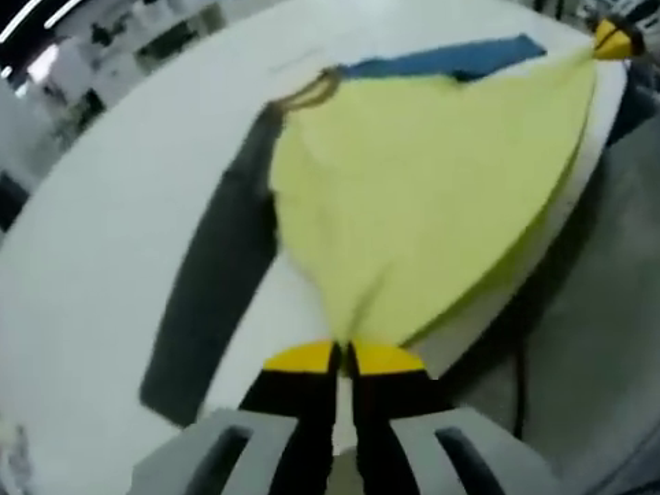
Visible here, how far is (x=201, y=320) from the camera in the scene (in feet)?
0.935

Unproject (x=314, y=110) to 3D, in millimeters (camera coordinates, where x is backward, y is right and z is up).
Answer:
(-395, -25, 201)

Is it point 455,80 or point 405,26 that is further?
point 405,26

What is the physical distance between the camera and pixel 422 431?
6.0 cm

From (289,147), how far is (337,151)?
71 mm

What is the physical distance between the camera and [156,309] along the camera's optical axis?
12.07 inches

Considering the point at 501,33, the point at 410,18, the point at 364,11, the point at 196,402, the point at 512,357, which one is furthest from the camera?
the point at 364,11

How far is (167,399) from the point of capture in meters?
0.248

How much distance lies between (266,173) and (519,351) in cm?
34.4

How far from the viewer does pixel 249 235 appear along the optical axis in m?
0.321

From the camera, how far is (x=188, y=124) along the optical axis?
1.602 feet

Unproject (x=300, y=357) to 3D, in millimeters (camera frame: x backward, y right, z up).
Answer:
(-103, -11, -41)

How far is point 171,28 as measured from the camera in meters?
2.034

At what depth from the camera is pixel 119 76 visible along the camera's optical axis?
1.479 m

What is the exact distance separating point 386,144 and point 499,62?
1.004 ft

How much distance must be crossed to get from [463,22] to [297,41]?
1.324ft

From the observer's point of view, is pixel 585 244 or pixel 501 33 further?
pixel 501 33
